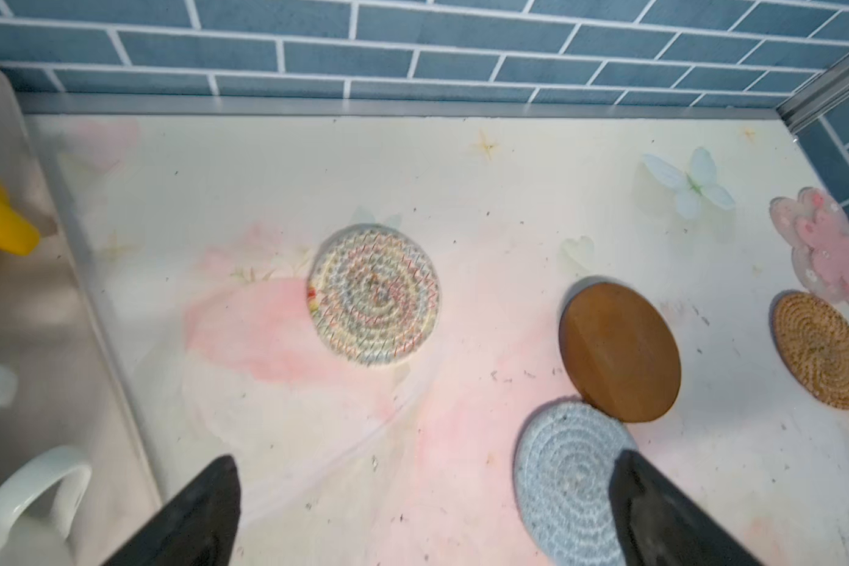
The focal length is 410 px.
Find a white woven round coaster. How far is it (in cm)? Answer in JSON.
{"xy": [375, 294], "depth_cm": 32.4}
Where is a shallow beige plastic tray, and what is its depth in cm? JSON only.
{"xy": [12, 278], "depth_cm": 26.9}
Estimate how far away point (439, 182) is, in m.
0.385
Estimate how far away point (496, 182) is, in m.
0.403
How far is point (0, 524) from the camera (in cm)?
16.5
